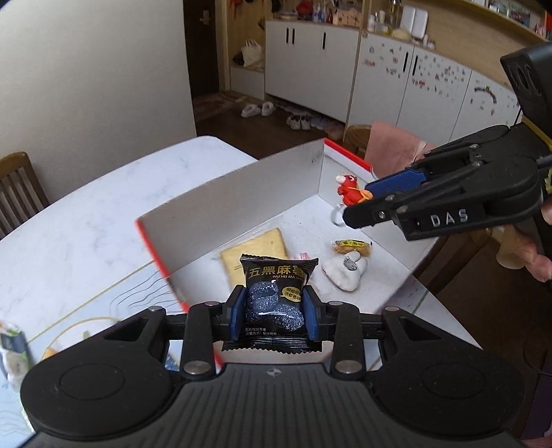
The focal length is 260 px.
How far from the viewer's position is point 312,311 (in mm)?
112

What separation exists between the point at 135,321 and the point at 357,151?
671 millimetres

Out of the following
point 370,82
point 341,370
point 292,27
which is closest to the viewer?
point 341,370

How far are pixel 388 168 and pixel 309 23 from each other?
5.903 feet

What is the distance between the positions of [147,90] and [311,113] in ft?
5.374

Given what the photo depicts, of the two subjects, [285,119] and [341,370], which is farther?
[285,119]

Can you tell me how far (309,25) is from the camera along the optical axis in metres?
1.577

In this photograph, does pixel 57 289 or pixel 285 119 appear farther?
pixel 285 119

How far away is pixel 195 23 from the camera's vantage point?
204.5 cm

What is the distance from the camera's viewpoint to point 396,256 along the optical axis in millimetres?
341

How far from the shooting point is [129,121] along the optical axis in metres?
1.004

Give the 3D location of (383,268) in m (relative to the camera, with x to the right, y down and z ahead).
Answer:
(0.152, 0.054, 0.333)

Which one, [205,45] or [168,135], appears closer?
[168,135]

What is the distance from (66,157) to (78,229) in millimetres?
814

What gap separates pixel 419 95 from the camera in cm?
133.2

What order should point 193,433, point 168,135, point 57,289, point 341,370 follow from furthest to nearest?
point 168,135, point 57,289, point 341,370, point 193,433

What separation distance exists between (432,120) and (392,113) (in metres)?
0.304

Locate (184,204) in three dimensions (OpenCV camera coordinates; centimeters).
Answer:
(-9.8, -2.7, 27.2)

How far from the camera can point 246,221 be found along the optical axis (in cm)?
35.7

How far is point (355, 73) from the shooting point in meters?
1.591

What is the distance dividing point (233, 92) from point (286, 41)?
1.068 m

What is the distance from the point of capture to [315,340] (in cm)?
10.1

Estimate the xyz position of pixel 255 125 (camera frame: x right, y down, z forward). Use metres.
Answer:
(-0.168, -0.952, 2.245)
